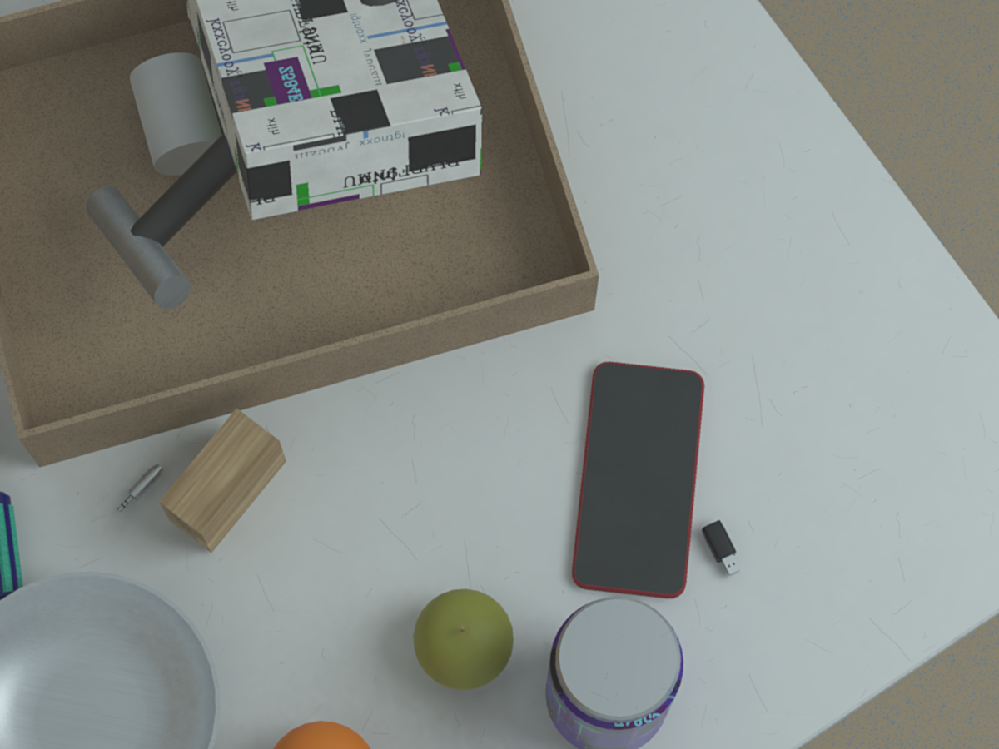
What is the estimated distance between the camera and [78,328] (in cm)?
165.6

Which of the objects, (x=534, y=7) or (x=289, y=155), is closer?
(x=289, y=155)

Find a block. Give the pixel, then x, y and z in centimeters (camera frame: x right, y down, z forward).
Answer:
[223,480], at (-18.3, 7.0, 157.1)

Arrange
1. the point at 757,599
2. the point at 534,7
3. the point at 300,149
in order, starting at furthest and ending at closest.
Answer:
1. the point at 534,7
2. the point at 757,599
3. the point at 300,149

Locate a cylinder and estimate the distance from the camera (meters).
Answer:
[175,111], 1.647 meters

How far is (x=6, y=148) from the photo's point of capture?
1.695 metres

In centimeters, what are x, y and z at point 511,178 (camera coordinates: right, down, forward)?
(0.9, -14.0, 168.9)

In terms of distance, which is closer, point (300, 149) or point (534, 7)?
point (300, 149)

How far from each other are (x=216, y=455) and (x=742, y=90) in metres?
0.468

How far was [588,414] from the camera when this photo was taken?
163.5 centimetres

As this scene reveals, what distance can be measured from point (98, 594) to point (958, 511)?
0.586 meters

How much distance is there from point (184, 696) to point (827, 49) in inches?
51.64

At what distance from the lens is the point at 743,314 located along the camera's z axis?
1.663 meters

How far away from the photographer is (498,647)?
5.060ft

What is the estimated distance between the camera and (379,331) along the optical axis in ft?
5.185

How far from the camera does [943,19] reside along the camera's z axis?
2616mm

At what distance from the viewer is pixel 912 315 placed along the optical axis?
166.4cm

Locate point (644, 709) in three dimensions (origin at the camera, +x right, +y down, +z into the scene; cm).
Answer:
(8.8, 20.3, 143.7)

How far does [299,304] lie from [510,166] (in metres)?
0.181
